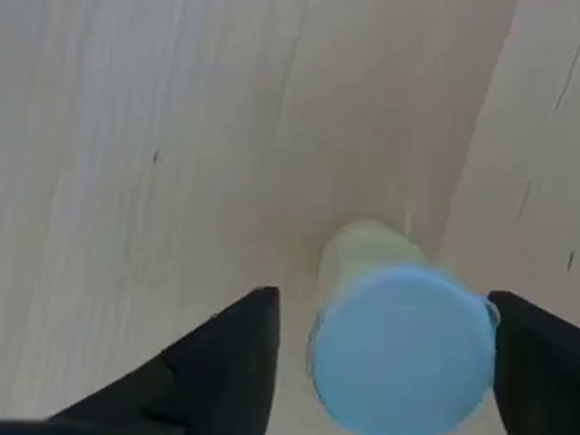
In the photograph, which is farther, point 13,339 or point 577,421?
point 13,339

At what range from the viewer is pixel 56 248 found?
0.463ft

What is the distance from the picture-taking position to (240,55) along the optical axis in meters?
0.131

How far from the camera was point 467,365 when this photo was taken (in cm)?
7.8

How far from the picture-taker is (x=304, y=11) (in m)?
0.129

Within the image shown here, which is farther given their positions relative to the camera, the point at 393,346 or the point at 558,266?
the point at 558,266

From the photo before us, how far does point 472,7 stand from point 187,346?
3.92 inches

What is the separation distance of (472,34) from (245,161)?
0.061 m

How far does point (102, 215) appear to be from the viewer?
13.9cm

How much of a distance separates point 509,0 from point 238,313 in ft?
0.312

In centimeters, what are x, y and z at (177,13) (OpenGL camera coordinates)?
(-2.5, 4.6, -13.0)

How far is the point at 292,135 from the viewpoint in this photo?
0.134 m

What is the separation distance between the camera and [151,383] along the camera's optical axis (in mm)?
69

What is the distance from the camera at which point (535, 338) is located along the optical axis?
0.262 feet

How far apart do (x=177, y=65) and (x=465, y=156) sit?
0.233ft

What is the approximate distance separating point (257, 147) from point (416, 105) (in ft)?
0.128

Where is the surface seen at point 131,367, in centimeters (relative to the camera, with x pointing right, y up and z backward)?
(-4.0, -3.8, -14.6)

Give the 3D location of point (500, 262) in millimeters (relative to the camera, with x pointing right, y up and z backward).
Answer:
(53, -11, -138)

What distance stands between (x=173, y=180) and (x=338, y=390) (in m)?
0.075

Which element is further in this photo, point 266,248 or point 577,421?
point 266,248

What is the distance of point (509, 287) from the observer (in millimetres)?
139
